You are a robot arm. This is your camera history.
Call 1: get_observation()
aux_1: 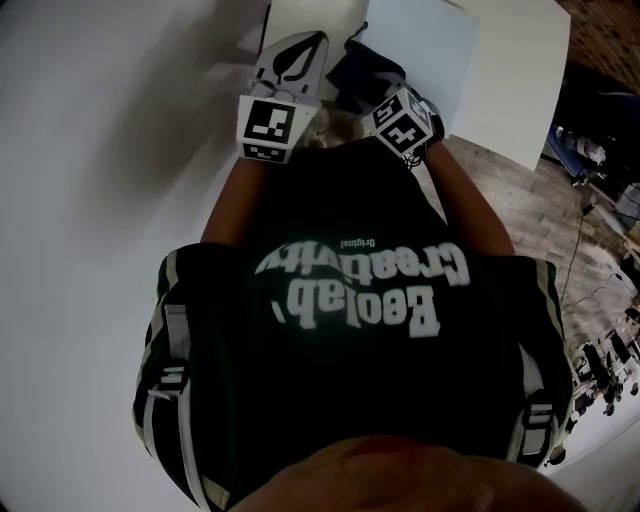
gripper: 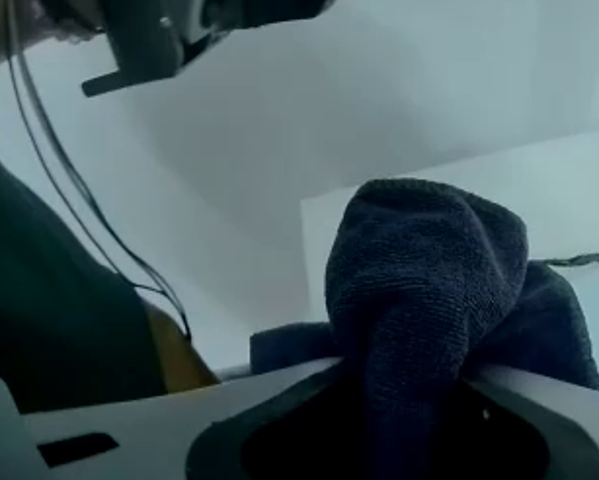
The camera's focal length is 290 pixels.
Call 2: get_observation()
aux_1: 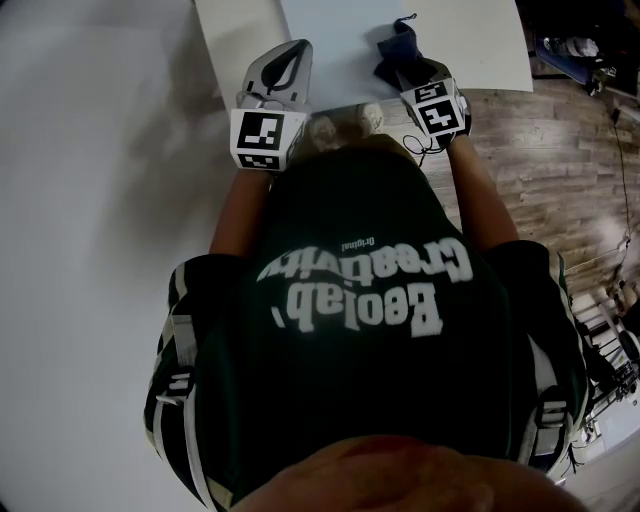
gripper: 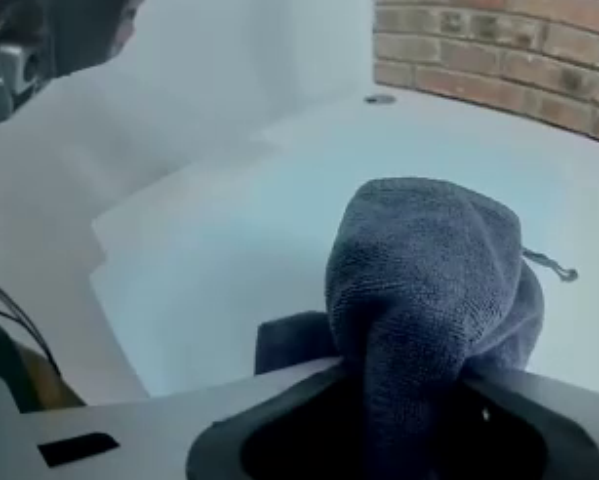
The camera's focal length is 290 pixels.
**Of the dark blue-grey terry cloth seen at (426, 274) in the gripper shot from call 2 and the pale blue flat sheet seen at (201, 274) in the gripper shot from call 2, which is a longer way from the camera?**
The pale blue flat sheet

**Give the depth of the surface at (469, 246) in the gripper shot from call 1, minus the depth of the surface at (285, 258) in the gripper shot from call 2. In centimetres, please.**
-20.1 cm

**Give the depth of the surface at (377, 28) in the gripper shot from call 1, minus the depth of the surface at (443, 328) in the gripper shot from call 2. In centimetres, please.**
15.1 cm

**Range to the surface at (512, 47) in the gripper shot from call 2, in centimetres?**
36.1 cm

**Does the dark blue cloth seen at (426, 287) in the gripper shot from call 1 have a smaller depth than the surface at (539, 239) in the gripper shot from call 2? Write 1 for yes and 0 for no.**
1

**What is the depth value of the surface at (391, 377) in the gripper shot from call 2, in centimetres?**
7.9 cm

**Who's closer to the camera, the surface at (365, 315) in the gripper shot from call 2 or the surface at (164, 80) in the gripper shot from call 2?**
The surface at (365, 315) in the gripper shot from call 2

